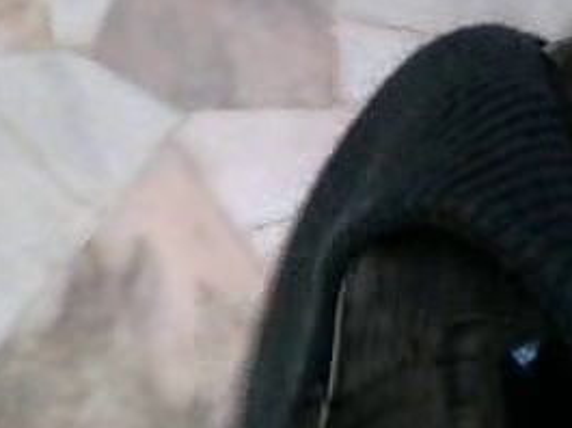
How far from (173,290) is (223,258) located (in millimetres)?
54

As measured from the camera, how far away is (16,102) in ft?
3.19

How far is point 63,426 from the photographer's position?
2.692ft

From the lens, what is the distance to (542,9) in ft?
2.73

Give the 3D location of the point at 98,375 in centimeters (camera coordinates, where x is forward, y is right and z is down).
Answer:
(82.9, -16.4, 14.0)

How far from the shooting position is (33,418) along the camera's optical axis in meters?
0.83

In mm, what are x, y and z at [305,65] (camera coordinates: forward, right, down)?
(888, 21, -152)

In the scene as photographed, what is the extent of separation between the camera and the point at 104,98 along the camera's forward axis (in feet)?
3.10

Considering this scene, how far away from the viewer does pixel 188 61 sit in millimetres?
932

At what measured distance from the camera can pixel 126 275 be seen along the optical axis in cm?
85.8

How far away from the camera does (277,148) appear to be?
2.830 ft

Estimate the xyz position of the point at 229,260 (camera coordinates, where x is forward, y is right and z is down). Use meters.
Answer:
(0.833, -0.049, 0.041)

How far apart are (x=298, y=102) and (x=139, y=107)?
0.566ft

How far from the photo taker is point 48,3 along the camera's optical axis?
1020 mm
